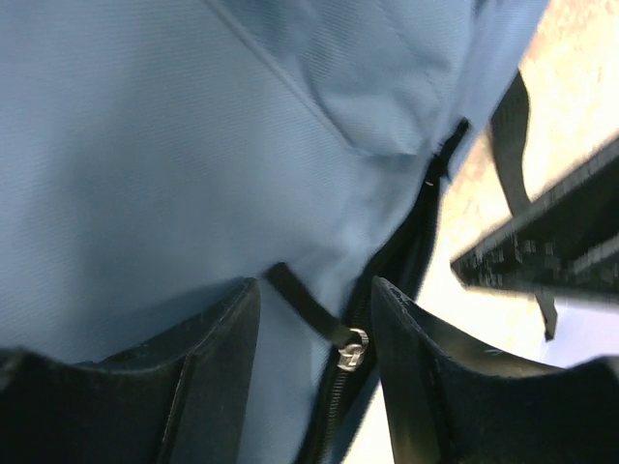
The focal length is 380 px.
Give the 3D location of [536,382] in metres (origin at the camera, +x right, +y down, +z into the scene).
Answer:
(0.024, 0.016, 0.042)

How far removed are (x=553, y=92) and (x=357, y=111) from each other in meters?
0.255

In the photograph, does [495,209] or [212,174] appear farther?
[495,209]

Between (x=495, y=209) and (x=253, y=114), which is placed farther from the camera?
(x=495, y=209)

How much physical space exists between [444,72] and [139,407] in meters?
0.143

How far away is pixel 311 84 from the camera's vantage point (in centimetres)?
13.1

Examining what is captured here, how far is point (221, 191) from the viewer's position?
123 mm

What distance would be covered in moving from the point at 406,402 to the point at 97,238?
91 millimetres

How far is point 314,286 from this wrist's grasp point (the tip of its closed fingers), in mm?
11

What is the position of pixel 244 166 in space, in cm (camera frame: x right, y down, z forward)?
(-2.4, -2.4, 12.6)

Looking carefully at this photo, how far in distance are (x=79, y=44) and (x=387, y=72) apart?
9.5cm

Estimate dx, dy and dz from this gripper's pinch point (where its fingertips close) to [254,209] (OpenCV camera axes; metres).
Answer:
(-0.020, -0.028, -0.017)

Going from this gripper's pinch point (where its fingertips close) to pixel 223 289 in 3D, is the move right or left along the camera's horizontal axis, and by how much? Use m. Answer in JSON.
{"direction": "left", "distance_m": 0.031}

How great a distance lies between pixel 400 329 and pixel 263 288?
0.065m

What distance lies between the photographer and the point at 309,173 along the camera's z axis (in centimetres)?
14.2

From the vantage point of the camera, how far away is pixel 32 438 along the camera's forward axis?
0.118 ft

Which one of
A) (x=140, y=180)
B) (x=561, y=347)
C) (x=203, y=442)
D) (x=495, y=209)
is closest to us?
(x=203, y=442)

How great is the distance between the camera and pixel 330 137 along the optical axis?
0.145 metres

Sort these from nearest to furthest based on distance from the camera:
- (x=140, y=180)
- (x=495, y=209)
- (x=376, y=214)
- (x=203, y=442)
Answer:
(x=203, y=442), (x=140, y=180), (x=376, y=214), (x=495, y=209)

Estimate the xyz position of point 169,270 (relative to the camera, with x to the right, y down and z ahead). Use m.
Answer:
(-0.047, 0.010, 0.120)

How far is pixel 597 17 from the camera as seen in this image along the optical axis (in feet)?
1.038

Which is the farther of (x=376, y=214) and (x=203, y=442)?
(x=376, y=214)

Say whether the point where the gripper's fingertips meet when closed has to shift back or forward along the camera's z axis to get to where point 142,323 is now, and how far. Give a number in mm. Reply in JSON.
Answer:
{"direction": "back", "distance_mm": 31}

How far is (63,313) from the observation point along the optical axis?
0.103 metres

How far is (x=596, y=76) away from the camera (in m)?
0.351

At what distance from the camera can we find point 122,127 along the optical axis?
0.329 feet

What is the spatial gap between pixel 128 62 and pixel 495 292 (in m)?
0.130
